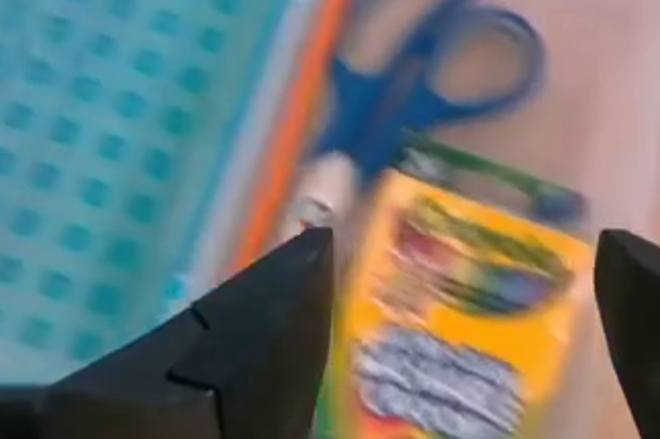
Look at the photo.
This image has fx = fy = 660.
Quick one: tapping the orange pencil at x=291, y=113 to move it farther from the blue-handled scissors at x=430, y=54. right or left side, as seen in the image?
right
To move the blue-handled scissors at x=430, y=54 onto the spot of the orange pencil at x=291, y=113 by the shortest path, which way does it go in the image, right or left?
left
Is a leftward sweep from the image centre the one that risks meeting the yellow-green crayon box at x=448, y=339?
no
